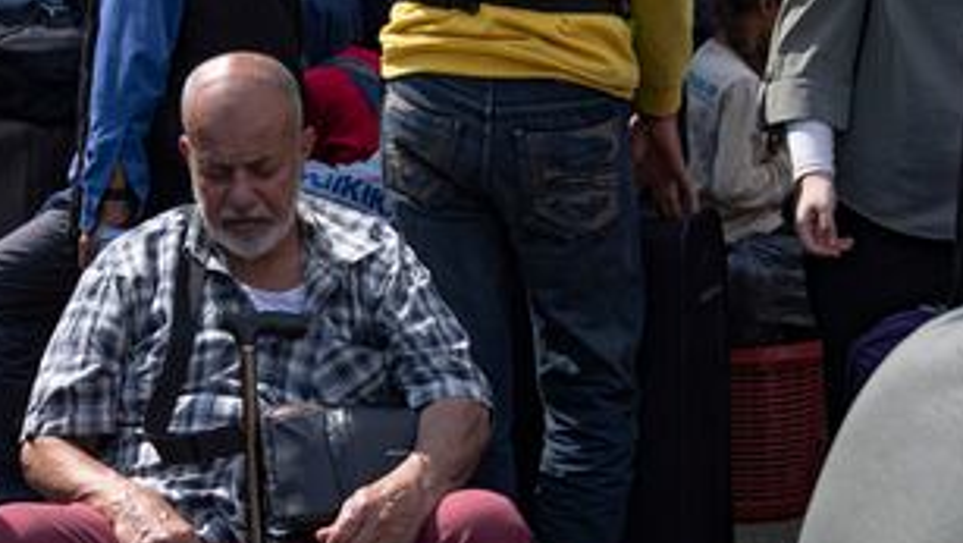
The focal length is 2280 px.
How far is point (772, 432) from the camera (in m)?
4.63
